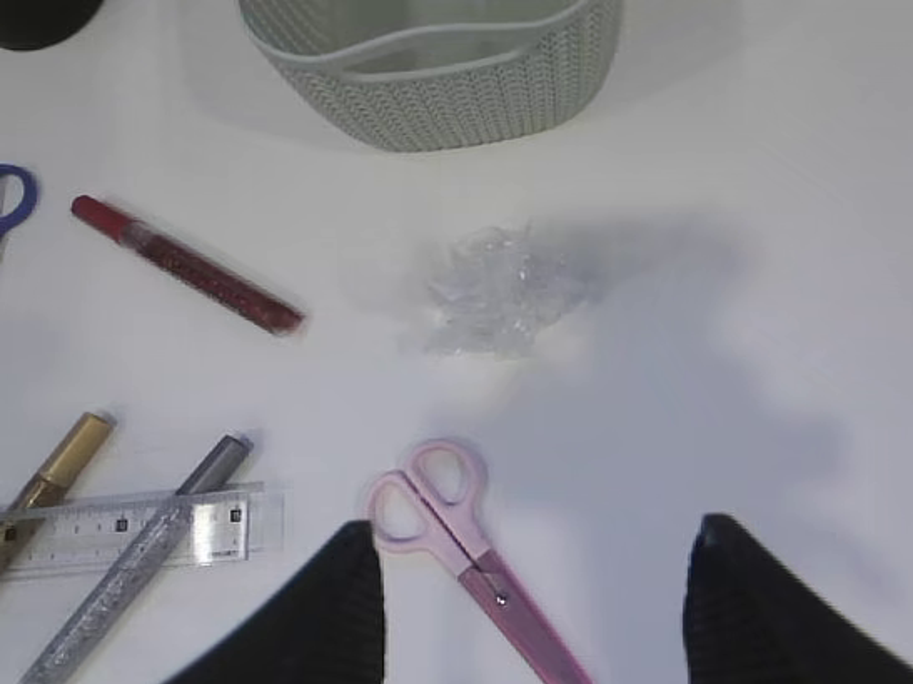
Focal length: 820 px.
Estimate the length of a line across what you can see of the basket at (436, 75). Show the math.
True size ≈ 14.0 cm
Opposite edges: (282, 76), (605, 76)
Size in pixels = 605 - 282 = 323 px
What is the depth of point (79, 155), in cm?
41.8
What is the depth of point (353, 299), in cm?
37.8
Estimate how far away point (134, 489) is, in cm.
36.6
